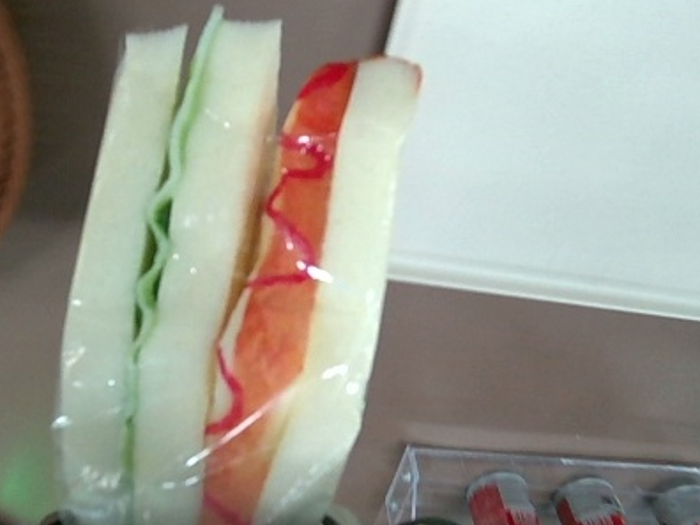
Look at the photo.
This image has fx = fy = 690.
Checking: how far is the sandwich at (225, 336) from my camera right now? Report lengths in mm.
110
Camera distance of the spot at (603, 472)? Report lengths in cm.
62.7
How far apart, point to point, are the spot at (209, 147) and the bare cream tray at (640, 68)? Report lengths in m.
0.363
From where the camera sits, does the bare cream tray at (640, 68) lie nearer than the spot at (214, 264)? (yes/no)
no
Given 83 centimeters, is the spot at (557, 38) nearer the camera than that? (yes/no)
yes
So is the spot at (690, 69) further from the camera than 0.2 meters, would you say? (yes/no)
yes
